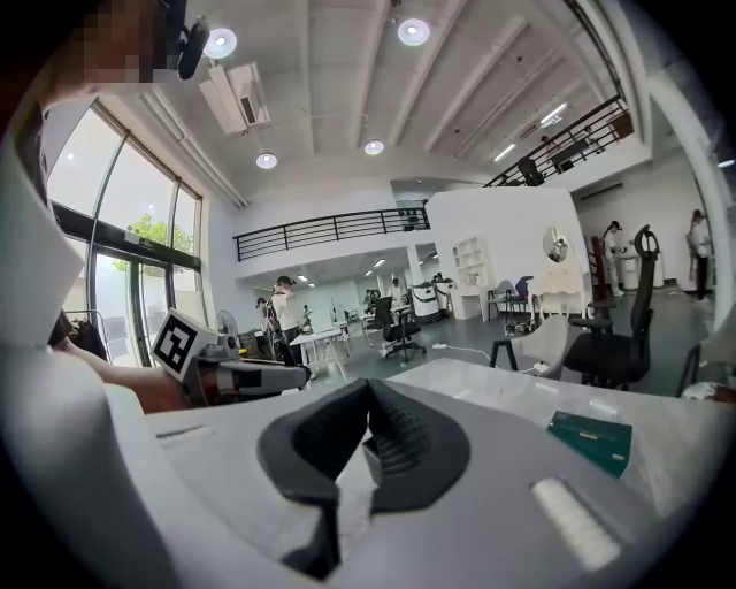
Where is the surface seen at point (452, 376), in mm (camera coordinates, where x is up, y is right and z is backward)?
(-326, 326, -599)

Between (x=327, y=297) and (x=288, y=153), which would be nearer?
(x=288, y=153)

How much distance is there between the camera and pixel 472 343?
2560 mm

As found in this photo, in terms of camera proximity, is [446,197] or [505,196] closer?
[505,196]

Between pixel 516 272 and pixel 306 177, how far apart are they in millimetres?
6404

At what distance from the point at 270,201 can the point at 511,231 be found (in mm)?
6499

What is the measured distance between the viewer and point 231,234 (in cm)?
428.3

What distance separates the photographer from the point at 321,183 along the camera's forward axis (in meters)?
5.001

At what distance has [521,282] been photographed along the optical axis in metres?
2.777

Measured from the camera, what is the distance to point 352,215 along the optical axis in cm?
517.4

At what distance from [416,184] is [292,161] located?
4.761 m

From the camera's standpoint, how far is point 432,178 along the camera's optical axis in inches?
229.73

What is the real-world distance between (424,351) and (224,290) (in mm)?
4867

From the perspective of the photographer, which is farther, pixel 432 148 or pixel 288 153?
pixel 432 148

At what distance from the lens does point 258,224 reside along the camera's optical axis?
182.74 inches

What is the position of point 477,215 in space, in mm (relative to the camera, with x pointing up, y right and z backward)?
(1849, 2605, -3547)

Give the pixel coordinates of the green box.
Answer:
[592,438]

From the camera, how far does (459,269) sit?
4.410m
